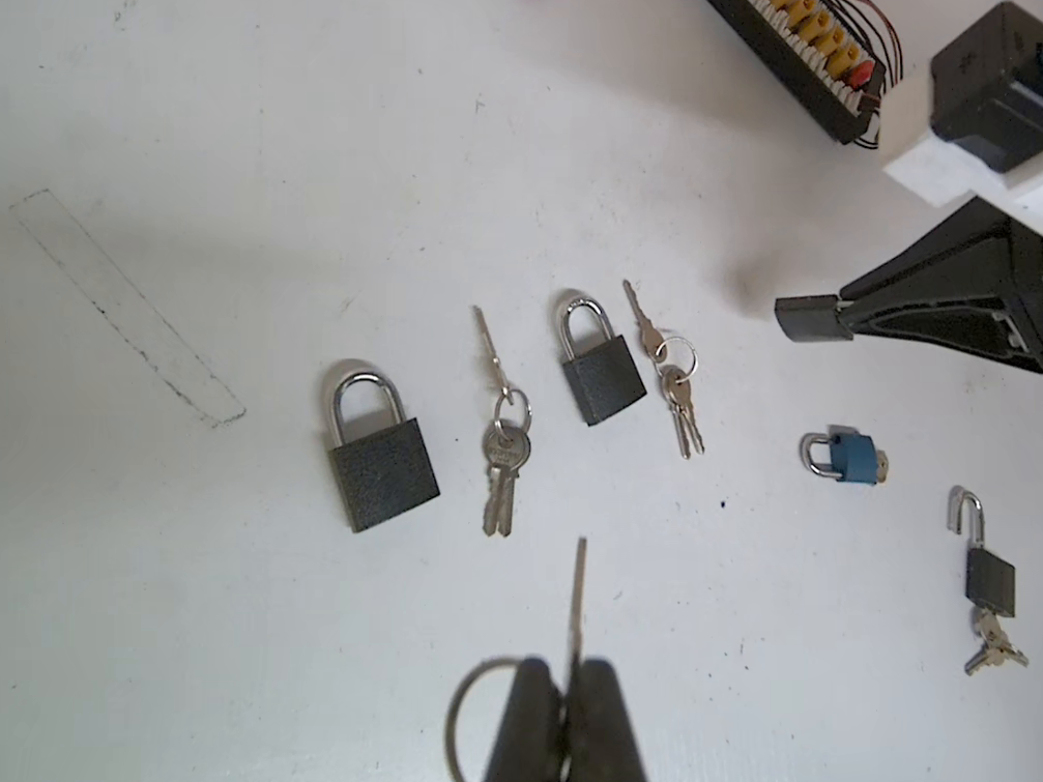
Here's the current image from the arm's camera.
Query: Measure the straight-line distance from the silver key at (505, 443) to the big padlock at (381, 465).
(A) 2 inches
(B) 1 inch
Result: A
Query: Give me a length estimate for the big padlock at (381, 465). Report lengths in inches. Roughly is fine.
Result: 2 inches
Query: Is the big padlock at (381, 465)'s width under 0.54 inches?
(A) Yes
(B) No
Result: B
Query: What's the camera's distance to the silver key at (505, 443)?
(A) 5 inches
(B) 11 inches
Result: B
